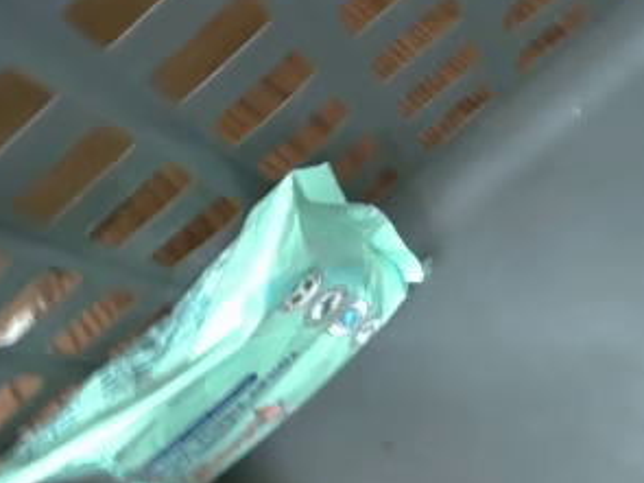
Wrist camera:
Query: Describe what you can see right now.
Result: A crinkled, pale green plastic packet with printed text and small round symbols lies inside a grey container. The container has a smooth, solid surface on one side and rows of slots on the other, with brown showing through the slots.
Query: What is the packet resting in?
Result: It is in a grey plastic basket with slotted sides.
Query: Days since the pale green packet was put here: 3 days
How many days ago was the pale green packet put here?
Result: 3 days ago
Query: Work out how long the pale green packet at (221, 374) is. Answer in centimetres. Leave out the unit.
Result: 10.9
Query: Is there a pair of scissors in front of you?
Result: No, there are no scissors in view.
